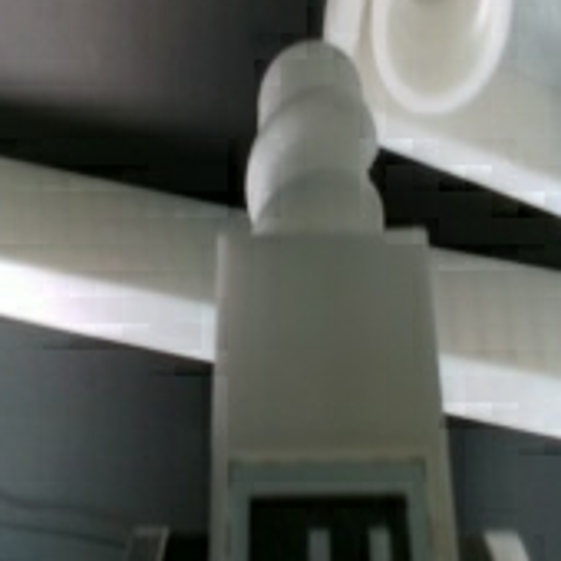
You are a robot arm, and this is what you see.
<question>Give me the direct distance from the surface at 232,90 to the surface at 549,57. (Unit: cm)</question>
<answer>The distance is about 10.1 centimetres.</answer>
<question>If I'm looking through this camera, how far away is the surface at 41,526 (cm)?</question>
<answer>Roughly 35.4 centimetres.</answer>
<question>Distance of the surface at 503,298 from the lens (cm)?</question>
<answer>Roughly 19.5 centimetres.</answer>
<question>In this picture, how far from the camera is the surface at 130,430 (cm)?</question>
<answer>28.6 centimetres.</answer>
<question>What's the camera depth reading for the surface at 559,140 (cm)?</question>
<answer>Somewhere near 16.4 centimetres.</answer>
